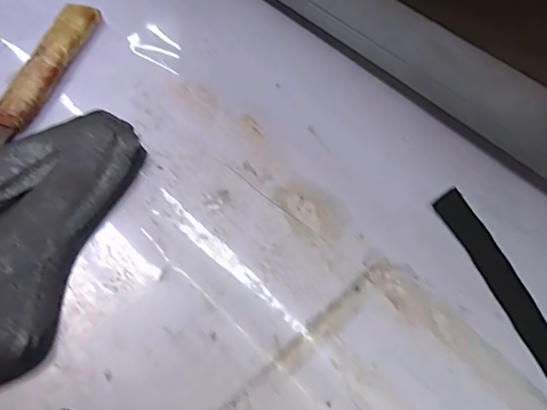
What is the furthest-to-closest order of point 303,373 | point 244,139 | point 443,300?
point 244,139
point 443,300
point 303,373

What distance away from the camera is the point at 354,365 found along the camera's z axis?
0.347 meters

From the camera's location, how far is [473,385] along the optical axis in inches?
13.78

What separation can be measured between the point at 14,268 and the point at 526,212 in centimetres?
38.2

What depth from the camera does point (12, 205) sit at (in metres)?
0.370

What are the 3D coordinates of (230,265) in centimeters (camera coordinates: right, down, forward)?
(-3.4, 4.4, 37.8)

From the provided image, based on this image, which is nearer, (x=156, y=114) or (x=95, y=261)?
(x=95, y=261)

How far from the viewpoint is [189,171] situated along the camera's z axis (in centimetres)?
41.1

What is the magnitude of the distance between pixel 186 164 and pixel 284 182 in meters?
0.081

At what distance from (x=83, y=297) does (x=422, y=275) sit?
24.1cm

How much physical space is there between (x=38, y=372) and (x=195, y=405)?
10.7 cm

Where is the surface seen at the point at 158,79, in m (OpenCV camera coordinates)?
(-0.110, -0.119, 0.463)

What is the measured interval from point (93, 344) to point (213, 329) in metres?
0.081

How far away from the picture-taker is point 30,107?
42.1cm

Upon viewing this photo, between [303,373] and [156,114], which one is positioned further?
[156,114]

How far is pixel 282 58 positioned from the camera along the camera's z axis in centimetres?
48.5

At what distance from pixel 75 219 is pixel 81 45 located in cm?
20.2

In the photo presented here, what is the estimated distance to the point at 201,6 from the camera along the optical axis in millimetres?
520

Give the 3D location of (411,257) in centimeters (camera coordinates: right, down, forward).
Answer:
(9.7, 3.7, 38.9)

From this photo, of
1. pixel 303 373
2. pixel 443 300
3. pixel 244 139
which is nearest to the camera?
pixel 303 373

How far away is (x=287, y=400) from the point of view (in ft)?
1.093

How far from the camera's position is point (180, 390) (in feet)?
1.083

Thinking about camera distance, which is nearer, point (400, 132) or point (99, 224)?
point (99, 224)
